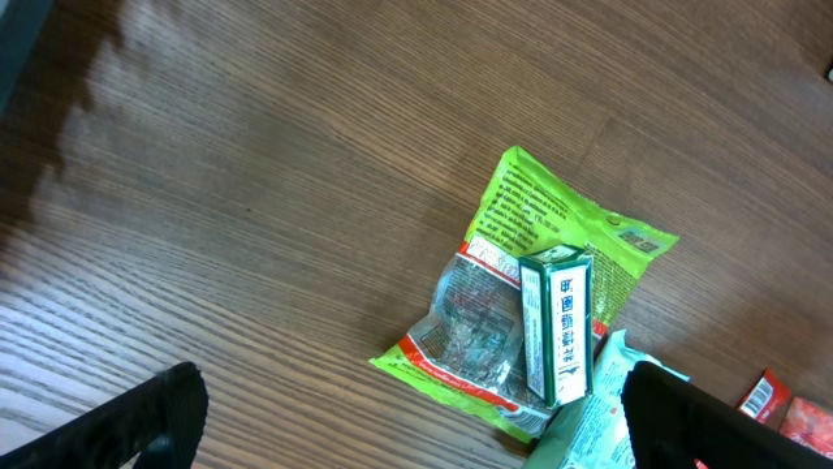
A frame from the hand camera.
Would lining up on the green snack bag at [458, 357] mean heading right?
Yes
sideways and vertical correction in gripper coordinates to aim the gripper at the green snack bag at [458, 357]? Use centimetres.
Right 2.5 centimetres and down 10.4 centimetres
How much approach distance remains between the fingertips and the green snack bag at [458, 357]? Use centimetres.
12.4 centimetres
